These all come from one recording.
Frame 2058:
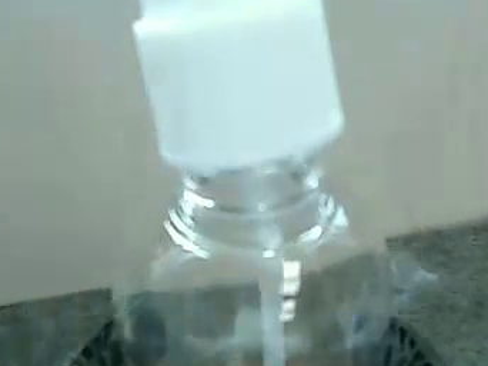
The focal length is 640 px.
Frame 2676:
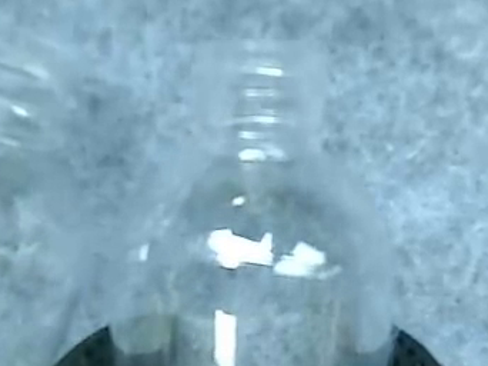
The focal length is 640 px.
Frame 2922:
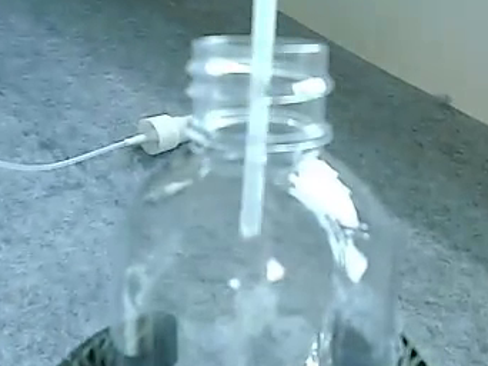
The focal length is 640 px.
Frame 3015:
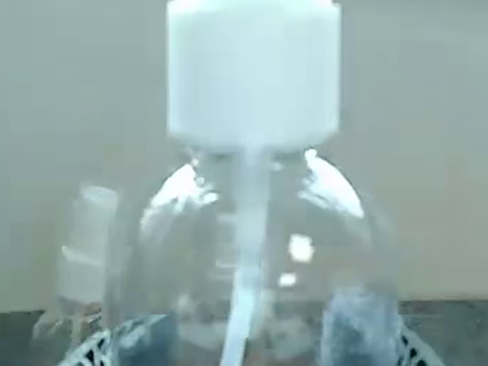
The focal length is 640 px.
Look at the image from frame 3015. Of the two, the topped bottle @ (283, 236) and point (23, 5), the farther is point (23, 5).
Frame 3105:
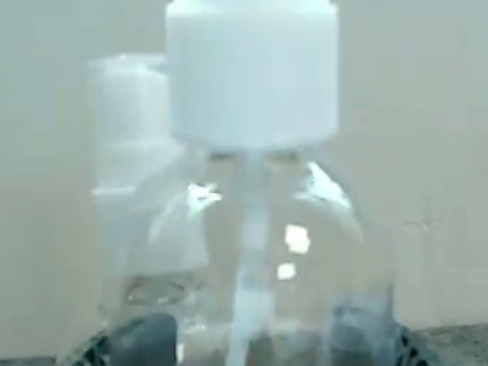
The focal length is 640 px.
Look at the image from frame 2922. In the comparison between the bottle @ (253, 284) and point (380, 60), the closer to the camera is the bottle @ (253, 284).
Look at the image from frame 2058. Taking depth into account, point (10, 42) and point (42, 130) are 3.9 cm apart.
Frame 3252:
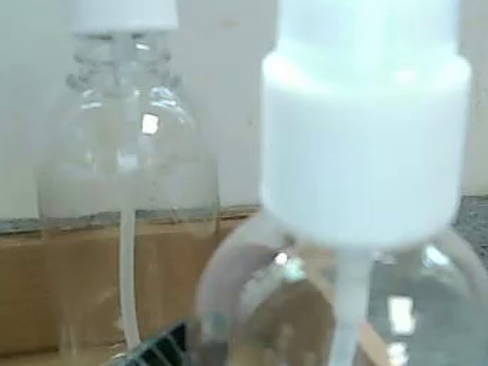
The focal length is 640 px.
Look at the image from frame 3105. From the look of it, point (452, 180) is 28.9 cm from the camera.
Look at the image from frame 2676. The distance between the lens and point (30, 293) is 11.9 cm.
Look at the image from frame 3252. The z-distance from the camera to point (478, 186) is 32.6 cm.
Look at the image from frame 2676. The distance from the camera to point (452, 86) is 10.3 cm.
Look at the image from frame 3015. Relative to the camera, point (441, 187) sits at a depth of 40.8 cm.
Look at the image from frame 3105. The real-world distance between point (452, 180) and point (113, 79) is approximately 20.6 cm.
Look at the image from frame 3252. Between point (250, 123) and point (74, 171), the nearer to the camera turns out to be point (74, 171).
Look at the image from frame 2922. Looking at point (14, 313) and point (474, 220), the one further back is point (474, 220).
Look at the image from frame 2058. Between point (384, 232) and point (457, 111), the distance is 7.5 cm.
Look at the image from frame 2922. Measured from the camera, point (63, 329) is 28.9 cm away.
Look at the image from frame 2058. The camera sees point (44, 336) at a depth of 31.0 cm.
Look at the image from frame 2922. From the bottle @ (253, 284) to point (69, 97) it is 37.1 cm.
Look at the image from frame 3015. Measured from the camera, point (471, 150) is 40.0 cm away.
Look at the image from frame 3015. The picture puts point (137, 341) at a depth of 12.9 cm.
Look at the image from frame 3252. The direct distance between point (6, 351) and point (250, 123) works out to 14.3 cm.
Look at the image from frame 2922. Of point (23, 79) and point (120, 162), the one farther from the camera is point (23, 79).
